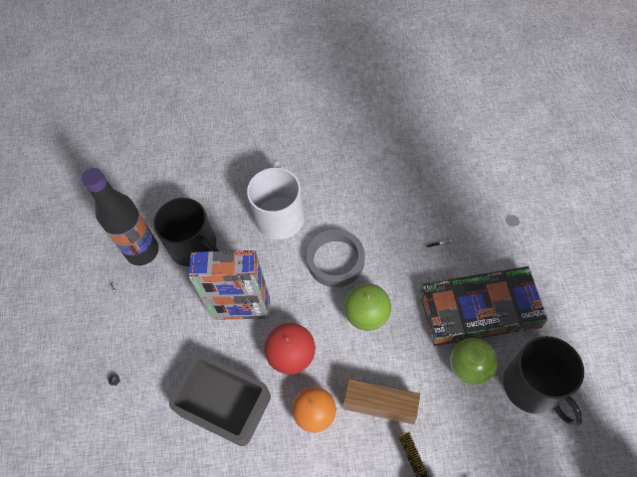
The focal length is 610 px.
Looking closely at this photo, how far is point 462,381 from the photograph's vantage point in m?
0.90

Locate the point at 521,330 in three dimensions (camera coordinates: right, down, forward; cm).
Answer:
(31.8, 14.5, 95.2)

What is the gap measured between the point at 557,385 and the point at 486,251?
0.24 metres

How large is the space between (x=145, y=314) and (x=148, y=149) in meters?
0.34

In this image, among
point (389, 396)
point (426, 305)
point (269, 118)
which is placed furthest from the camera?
point (269, 118)

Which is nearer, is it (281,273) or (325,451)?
(325,451)

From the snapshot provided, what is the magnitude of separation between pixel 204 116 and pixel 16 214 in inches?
15.34

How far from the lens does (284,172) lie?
39.94 inches

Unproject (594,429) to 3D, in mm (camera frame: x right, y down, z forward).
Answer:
(402, 279, 883)

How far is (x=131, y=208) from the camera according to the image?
3.051 ft

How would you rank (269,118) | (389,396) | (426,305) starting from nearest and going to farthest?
(389,396) < (426,305) < (269,118)

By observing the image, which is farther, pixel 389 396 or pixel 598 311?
pixel 598 311

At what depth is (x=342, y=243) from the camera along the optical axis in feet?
3.43

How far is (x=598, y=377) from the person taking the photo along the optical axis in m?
0.92

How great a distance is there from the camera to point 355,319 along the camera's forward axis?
3.037 feet

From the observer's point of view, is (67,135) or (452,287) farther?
(67,135)

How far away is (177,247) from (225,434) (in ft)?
0.99

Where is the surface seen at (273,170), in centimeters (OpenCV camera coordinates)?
(-7.6, -11.4, 101.5)

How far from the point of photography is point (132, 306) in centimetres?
100.8

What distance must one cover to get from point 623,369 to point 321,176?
0.59 metres

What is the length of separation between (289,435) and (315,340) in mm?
151

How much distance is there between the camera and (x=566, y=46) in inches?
48.47

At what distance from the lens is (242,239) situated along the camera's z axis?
41.62 inches
